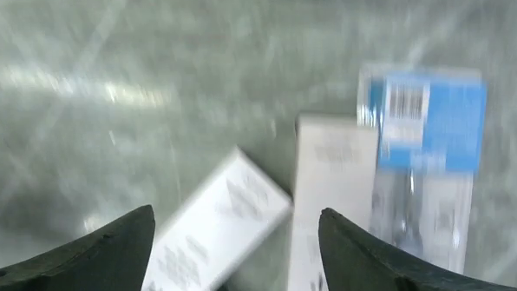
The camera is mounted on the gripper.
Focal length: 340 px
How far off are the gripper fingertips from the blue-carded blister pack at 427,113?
Roughly 19.0 cm.

